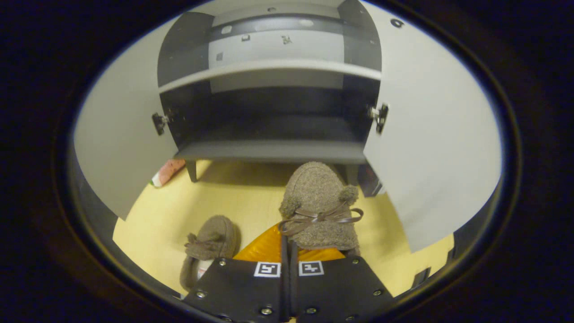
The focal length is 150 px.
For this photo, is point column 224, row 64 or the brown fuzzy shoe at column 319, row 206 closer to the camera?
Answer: The brown fuzzy shoe at column 319, row 206.
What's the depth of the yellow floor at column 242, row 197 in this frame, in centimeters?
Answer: 33.8 cm.
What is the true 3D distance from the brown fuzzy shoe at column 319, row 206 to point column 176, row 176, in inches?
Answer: 19.0 in.
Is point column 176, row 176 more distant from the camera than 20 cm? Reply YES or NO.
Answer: YES.
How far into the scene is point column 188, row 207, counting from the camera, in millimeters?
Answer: 301 mm.
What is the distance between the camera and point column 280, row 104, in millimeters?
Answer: 511 mm.
